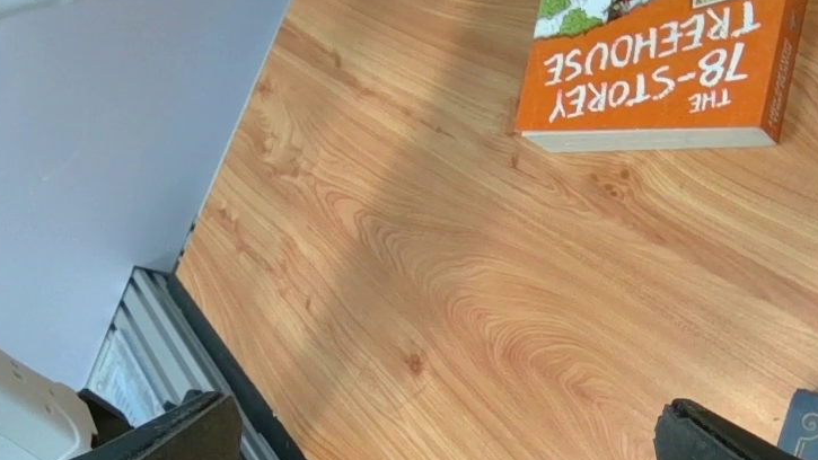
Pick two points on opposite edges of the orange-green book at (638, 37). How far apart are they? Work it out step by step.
Physical span ~ 13.3 cm
Endpoints: (535, 37), (798, 37)
Span in pixels = 798 - 535 = 263 px
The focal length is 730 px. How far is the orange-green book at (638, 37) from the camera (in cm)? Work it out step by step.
Depth = focal length * physical span / span in pixels = 730 * 13.3 / 263 = 36.9 cm
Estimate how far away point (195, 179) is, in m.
0.767
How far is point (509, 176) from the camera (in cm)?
44.1
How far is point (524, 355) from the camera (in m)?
0.414
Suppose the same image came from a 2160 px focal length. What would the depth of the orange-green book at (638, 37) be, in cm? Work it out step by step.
Depth = focal length * physical span / span in pixels = 2160 * 13.3 / 263 = 109.2 cm
